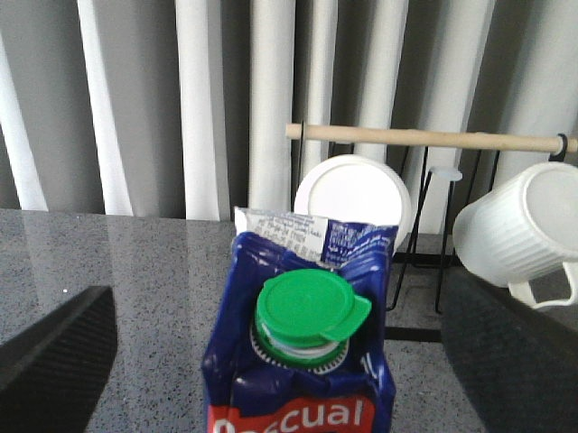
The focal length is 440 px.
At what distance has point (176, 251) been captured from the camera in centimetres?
51.9

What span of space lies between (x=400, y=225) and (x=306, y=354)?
19.6cm

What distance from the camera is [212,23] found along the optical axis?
0.468m

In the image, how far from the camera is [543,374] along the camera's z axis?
6.9 cm

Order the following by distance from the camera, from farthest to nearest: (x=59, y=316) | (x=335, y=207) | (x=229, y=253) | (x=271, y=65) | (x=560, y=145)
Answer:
(x=229, y=253) > (x=271, y=65) > (x=560, y=145) > (x=335, y=207) > (x=59, y=316)

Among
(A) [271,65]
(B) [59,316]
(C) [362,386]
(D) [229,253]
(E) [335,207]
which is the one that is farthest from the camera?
(D) [229,253]

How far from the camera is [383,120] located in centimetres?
49.5

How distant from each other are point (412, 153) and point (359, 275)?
35.4 cm

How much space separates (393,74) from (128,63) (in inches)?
11.57

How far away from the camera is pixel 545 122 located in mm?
486

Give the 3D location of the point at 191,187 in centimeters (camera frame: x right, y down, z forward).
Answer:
(-12.5, -1.2, 55.9)

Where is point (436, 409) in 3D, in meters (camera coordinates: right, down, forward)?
(0.110, 0.160, 0.335)

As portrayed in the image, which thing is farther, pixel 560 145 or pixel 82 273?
pixel 82 273

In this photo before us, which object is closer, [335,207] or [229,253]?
[335,207]

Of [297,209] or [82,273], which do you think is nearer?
[297,209]

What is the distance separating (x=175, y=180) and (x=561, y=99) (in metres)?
0.462

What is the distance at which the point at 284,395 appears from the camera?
128 millimetres

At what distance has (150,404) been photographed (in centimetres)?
33.0

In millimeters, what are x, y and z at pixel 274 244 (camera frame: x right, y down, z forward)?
(-6, 18, 163)

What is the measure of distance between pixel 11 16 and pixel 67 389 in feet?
1.759

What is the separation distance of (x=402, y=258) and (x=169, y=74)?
1.147 feet

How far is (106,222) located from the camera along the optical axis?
22.61 inches

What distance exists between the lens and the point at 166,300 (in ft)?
1.435
